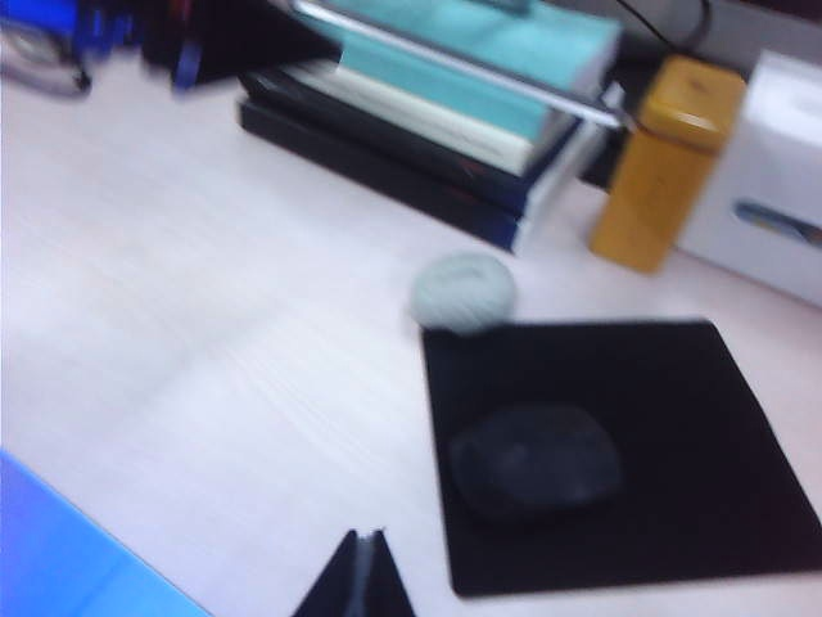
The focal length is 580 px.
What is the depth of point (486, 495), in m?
0.314
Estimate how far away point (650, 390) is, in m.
0.397
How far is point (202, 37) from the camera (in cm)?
25.2
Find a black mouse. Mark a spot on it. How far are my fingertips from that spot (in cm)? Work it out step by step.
Where the fingertips would meet: pixel (363, 534), depth ≈ 9.6 cm
Black mouse: pixel (532, 462), depth ≈ 31.9 cm
Forward = object depth - fingertip depth = 31.9 - 9.6 = 22.3 cm
Right of the fingertips ≈ 7.1 cm
Down from the fingertips ≈ 4.8 cm
Straight-line distance = sqrt(forward^2 + right^2 + down^2) = sqrt(22.3^2 + 7.1^2 + 4.8^2) = 23.9 cm
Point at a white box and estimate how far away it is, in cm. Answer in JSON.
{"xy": [754, 224], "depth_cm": 44.5}
